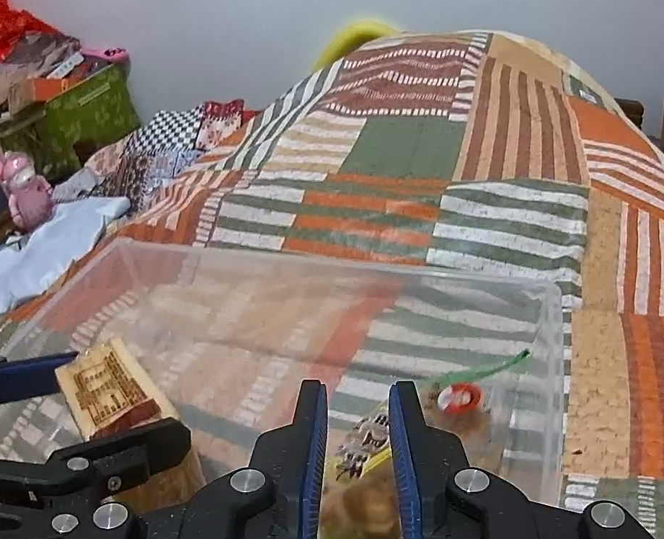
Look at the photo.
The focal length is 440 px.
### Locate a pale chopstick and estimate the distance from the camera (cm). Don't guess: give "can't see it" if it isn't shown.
can't see it

